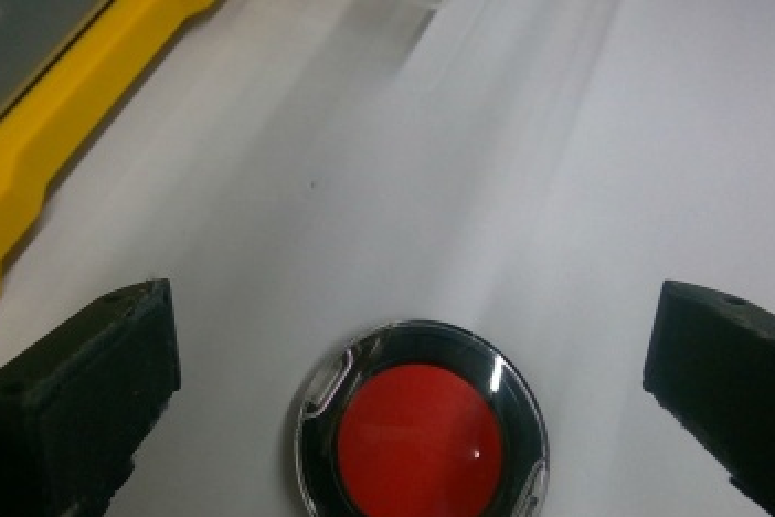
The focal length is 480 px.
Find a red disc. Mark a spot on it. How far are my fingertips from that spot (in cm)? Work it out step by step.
Where the fingertips would meet: pixel (409, 297), depth: about 11.4 cm
Red disc: pixel (418, 447), depth: about 12.0 cm
Ahead = object depth - fingertip depth = 12.0 - 11.4 = 0.6 cm
Right of the fingertips: about 0.3 cm
Down from the fingertips: about 3.8 cm
Total distance = sqrt(ahead^2 + right^2 + down^2) = sqrt(0.6^2 + 0.3^2 + 3.8^2) = 3.9 cm
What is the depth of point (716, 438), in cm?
7.6
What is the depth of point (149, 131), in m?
0.163
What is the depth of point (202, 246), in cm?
14.8
